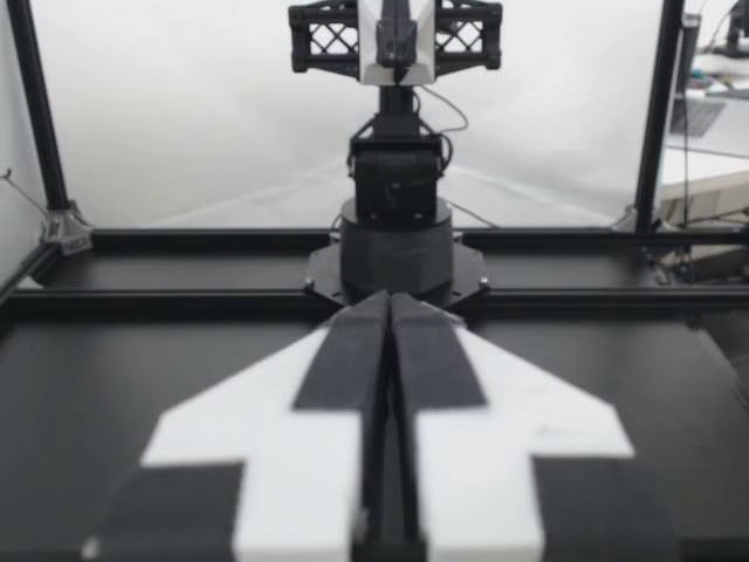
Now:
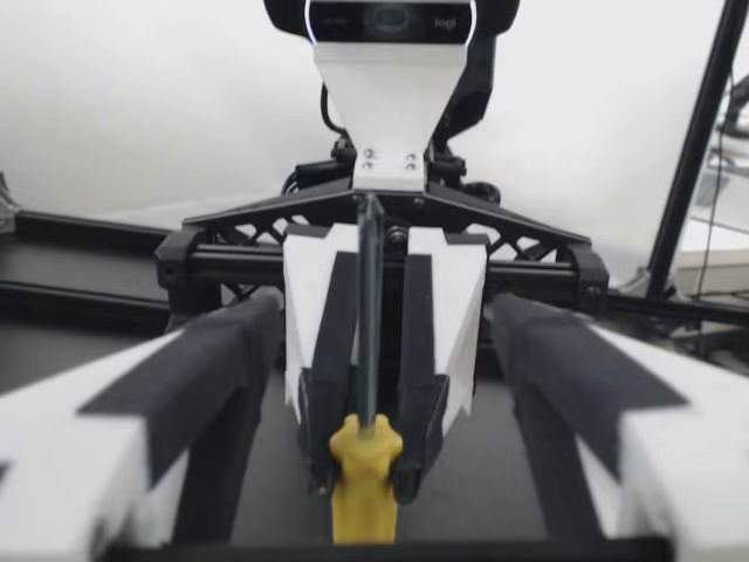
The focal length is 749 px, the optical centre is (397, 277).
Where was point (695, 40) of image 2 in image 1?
[648, 0]
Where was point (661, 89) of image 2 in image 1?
[625, 47]
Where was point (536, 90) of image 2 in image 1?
[516, 62]
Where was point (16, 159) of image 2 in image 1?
[84, 187]
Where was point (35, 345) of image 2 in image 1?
[129, 338]
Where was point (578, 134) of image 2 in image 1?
[558, 95]
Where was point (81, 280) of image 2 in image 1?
[154, 281]
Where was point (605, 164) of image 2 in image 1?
[585, 118]
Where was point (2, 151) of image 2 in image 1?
[72, 181]
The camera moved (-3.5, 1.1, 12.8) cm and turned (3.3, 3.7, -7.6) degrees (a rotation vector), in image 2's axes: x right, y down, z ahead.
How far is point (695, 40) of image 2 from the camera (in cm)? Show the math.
Match in image 1: (648, 0)
Lens distortion: small
Corrected for the turn = (648, 0) rotated by (-3.3, -3.7, 7.6) degrees = (621, 84)
Shift in x = 621 - 695 = -74 px
Pixels from centre = 621 - 397 = 224 px
Depth = (focal length * move right - pixels from centre * move ahead) / shift = (749 * (-3.5) - 224 * 12.8) / (-74) = (-2621.5 - 2867.2) / (-74) = -5488.7 / (-74) = 74.2 cm
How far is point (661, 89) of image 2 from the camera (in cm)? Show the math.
Match in image 1: (625, 47)
Lens distortion: small
Corrected for the turn = (625, 47) rotated by (-3.3, -3.7, 7.6) degrees = (595, 125)
Shift in x = 595 - 661 = -66 px
Pixels from centre = 595 - 397 = 198 px
Depth = (focal length * move right - pixels from centre * move ahead) / shift = (749 * (-3.5) - 198 * 12.8) / (-66) = (-2621.5 - 2534.4) / (-66) = -5155.9 / (-66) = 78.1 cm
